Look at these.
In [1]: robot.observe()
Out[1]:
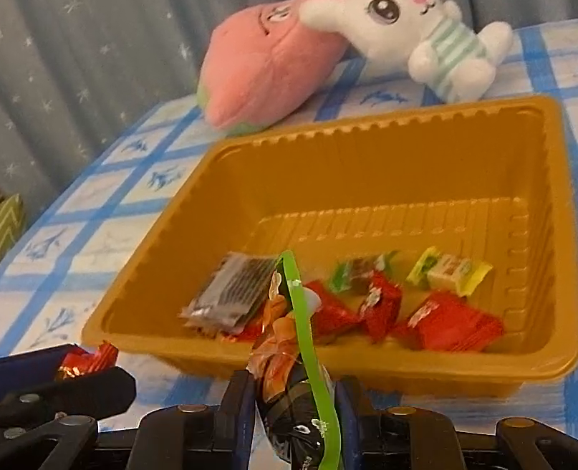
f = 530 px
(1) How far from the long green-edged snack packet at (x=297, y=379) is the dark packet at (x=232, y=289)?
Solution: 20.2 centimeters
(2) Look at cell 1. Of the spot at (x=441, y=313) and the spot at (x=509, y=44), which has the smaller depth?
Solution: The spot at (x=441, y=313)
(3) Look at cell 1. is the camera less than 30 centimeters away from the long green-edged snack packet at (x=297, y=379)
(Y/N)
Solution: Y
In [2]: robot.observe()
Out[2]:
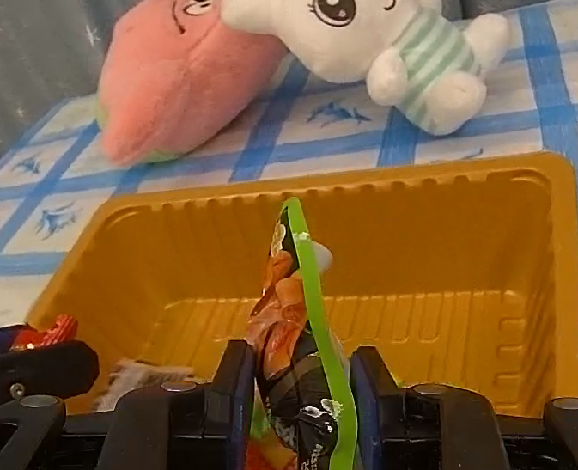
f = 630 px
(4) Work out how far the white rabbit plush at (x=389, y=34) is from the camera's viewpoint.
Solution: 40.8 centimeters
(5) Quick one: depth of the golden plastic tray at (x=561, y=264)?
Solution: 23.0 centimeters
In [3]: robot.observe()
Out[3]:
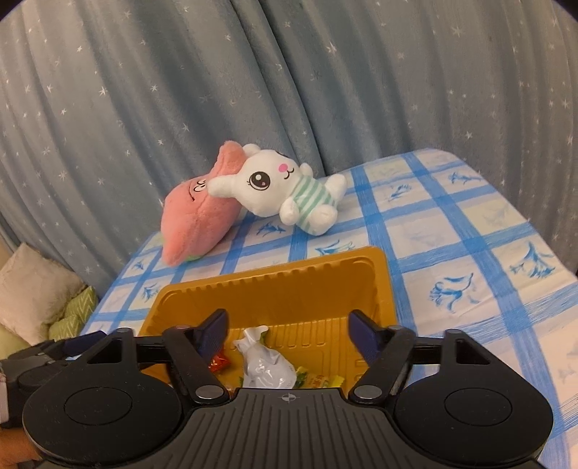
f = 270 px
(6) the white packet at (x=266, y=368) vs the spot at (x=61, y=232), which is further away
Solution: The spot at (x=61, y=232)
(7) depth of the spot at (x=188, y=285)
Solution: 29.9 centimeters
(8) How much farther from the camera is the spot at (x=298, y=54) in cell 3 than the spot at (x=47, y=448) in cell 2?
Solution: 37.5 centimeters
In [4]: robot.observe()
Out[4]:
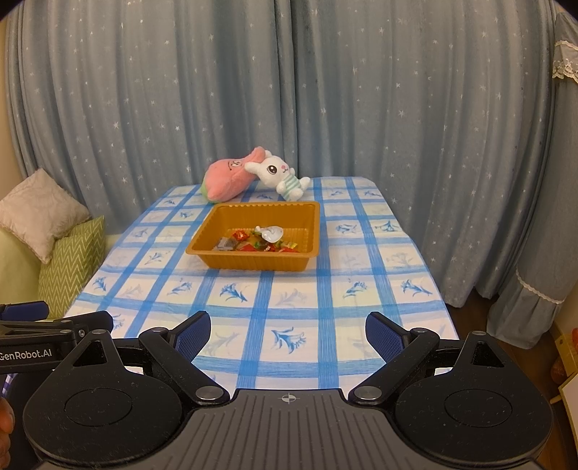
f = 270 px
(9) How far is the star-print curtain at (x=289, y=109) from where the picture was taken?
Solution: 87.2 centimeters
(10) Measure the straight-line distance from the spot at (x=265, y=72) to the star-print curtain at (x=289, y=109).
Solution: 16.3 centimeters
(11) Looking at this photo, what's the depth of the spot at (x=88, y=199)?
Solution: 109.8 centimeters
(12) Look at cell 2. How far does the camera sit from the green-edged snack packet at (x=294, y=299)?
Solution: 14.7 centimeters
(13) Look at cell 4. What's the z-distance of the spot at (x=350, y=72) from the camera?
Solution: 81.6 centimeters
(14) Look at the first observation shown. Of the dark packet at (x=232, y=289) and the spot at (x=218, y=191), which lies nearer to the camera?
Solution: The dark packet at (x=232, y=289)
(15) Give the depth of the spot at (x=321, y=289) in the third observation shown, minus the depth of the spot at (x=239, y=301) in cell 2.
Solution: -11.8 centimeters
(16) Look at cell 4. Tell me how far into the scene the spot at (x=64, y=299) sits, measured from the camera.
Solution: 80.8 centimeters
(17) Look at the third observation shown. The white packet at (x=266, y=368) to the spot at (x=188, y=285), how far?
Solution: 14.7 centimeters
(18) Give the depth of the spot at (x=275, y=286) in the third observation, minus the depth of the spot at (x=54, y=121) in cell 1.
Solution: -71.8 centimeters
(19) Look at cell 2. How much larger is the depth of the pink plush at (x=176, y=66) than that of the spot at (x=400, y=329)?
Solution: 15.4 centimeters
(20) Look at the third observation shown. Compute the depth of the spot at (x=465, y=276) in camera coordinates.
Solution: 24.1 centimeters
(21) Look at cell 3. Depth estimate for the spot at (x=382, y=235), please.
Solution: 34.6 centimeters
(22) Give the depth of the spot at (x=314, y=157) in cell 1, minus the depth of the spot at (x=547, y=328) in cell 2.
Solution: 17.0 centimeters
